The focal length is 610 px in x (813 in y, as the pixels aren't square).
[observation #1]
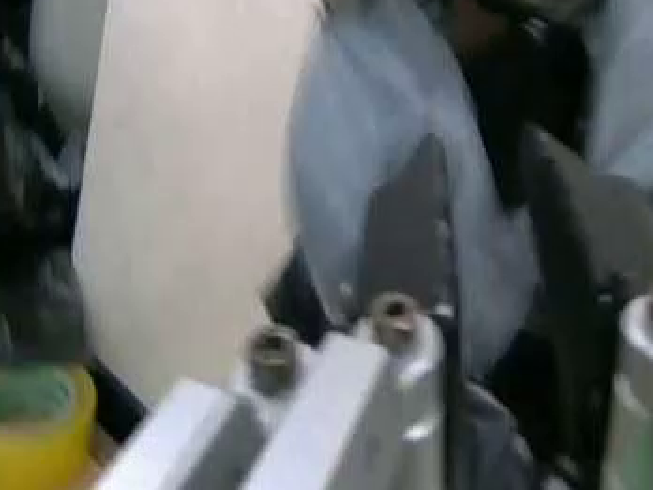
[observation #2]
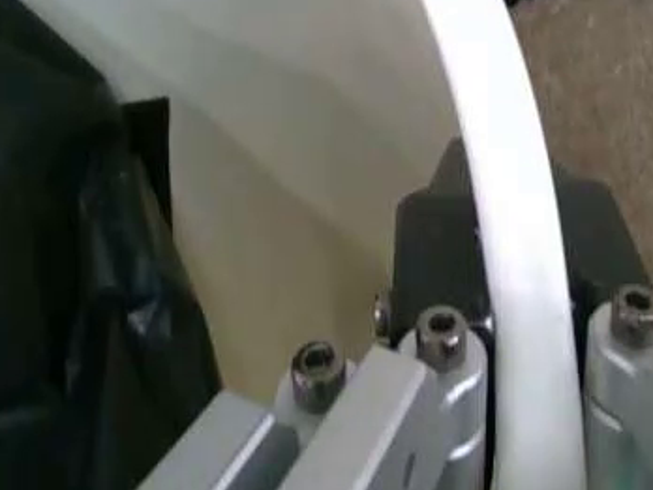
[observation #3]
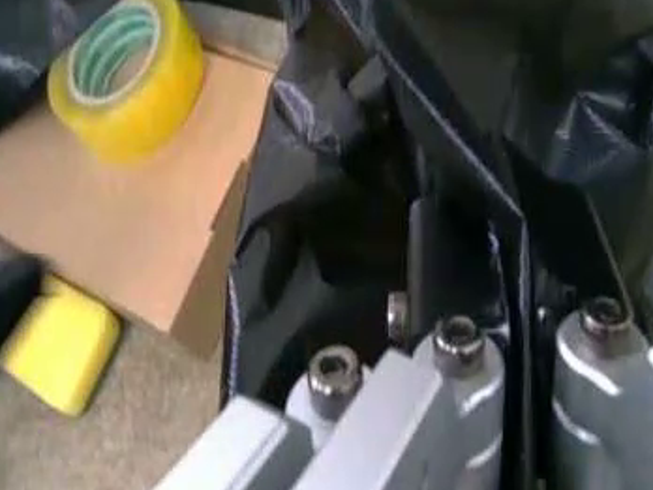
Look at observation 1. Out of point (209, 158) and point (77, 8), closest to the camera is point (209, 158).
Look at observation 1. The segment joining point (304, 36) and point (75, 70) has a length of 677 millimeters.
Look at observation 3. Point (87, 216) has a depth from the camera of 540 millimeters.
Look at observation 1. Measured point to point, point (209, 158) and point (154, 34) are 129 millimeters apart.
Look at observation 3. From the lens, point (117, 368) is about 542 millimeters away.
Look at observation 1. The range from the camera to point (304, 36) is 569 millimeters.
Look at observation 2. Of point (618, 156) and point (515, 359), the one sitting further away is point (618, 156).
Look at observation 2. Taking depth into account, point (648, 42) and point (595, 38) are 35 millimeters apart.
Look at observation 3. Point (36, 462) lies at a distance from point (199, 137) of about 229 millimeters.
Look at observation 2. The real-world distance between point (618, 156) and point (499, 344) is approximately 329 millimeters.
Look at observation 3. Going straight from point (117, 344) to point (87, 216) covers 83 millimeters.
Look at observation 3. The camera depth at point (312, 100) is 202 millimeters.
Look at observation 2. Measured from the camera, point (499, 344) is 95 millimeters away.
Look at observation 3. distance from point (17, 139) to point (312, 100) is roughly 476 millimeters
